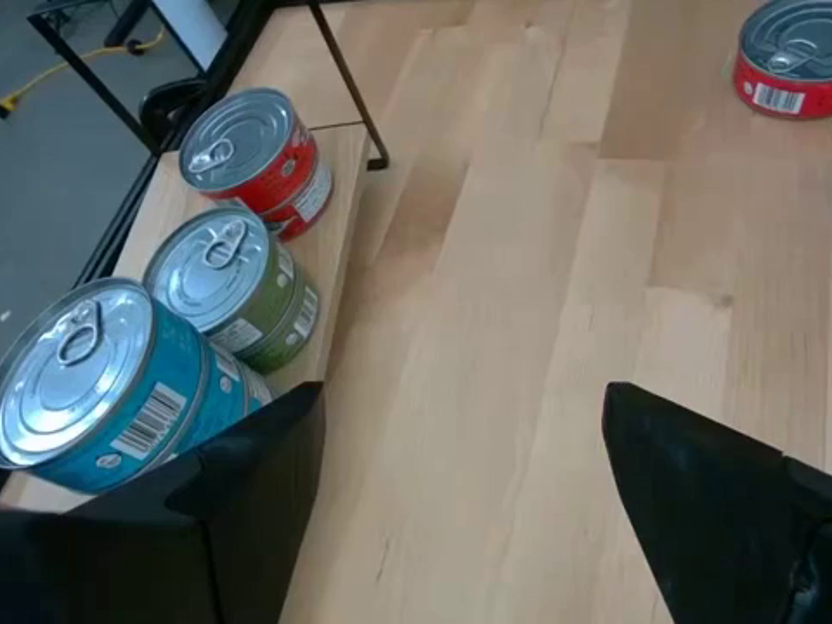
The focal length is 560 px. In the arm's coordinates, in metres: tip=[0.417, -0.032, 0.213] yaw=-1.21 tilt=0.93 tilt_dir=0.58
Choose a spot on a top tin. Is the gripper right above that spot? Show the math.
Top tin: pixel (810, 40)
Where the gripper would land: (545, 566)
Offset right in the image ~ 0.208 m
Offset up in the image ~ 0.296 m
Image right, in the arm's axes = (cos(yaw), sin(yaw)) = (cos(-1.21), sin(-1.21)) = (0.353, -0.936)
Image up, in the arm's axes = (-sin(yaw), cos(yaw)) = (0.936, 0.353)
Move = offset right * image right + offset up * image up = 0.208 * (0.353, -0.936) + 0.296 * (0.936, 0.353) = (0.350, -0.090) m
New position = tip + move = (0.417, -0.032) + (0.350, -0.090) = (0.767, -0.122) m
Length of the move = sqrt(0.350**2 + (-0.090)**2) = 0.361 m
Lined up (within 0.02 m)? 0.361 >= 0.02, so no
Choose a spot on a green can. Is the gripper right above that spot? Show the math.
Green can: pixel (224, 278)
Where the gripper would land: (545, 566)
Offset right in the image ~ -0.148 m
Offset up in the image ~ 0.138 m
Image right, in the arm's axes = (cos(yaw), sin(yaw)) = (cos(-1.21), sin(-1.21)) = (0.353, -0.936)
Image up, in the arm's axes = (-sin(yaw), cos(yaw)) = (0.936, 0.353)
Move = offset right * image right + offset up * image up = -0.148 * (0.353, -0.936) + 0.138 * (0.936, 0.353) = (0.077, 0.187) m
New position = tip + move = (0.417, -0.032) + (0.077, 0.187) = (0.494, 0.155) m
Length of the move = sqrt(0.077**2 + 0.187**2) = 0.202 m
Lined up (within 0.02 m)? 0.202 >= 0.02, so no
